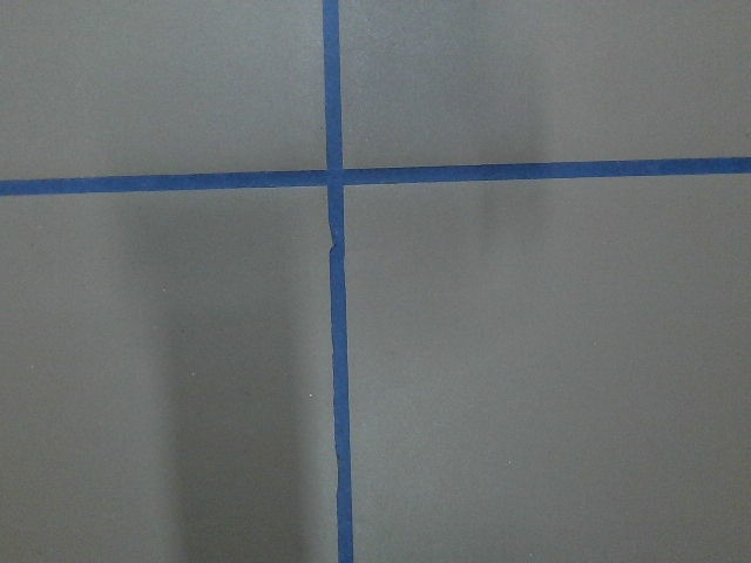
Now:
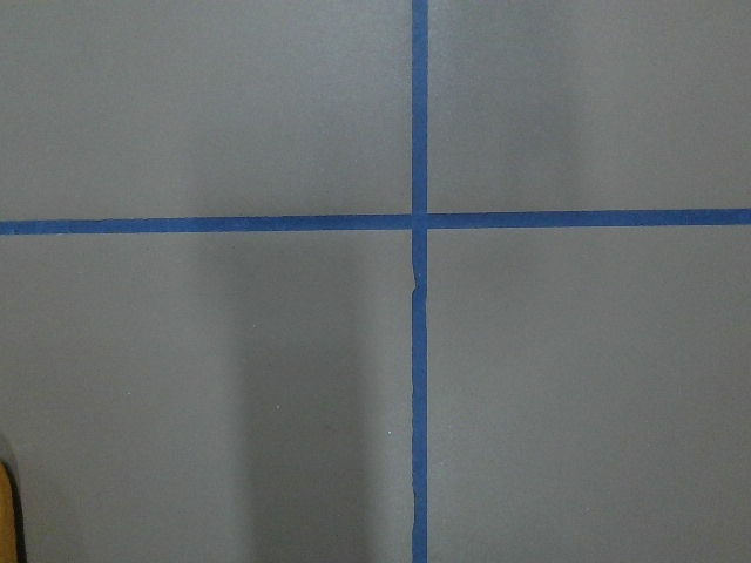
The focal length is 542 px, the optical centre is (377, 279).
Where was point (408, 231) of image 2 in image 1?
[324, 188]
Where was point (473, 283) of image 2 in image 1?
[391, 240]
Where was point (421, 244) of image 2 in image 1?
[338, 201]
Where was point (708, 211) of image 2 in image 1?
[620, 163]
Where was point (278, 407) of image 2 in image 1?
[194, 375]
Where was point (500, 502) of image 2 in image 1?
[424, 462]
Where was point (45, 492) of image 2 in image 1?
out of view
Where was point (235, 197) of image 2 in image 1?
[140, 155]
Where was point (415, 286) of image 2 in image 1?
[333, 246]
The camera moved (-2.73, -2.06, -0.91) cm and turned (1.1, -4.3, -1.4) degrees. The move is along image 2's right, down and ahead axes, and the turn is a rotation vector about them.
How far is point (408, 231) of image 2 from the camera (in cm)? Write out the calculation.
Match in image 1: (324, 188)
Lens distortion: small
Corrected for the turn = (324, 188) rotated by (-1.1, 4.3, 1.4) degrees = (367, 198)
Shift in x = 367 − 408 = -41 px
Pixels from centre = 367 − 377 = -10 px
Depth = (focal length × move right − pixels from centre × move ahead) / shift = (542 × (-2.73) − (-10) × (-0.91)) / (-41) = (-1479.66 − 9.1) / (-41) = -1488.76 / (-41) = 36.3 cm
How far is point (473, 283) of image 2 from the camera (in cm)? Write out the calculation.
Match in image 1: (391, 240)
Lens distortion: small
Corrected for the turn = (391, 240) rotated by (-1.1, 4.3, 1.4) degrees = (433, 251)
Shift in x = 433 − 473 = -40 px
Pixels from centre = 433 − 377 = 56 px
Depth = (focal length × move right − pixels from centre × move ahead) / shift = (542 × (-2.73) − 56 × (-0.91)) / (-40) = (-1479.66 − (-50.96)) / (-40) = -1428.7 / (-40) = 35.7 cm
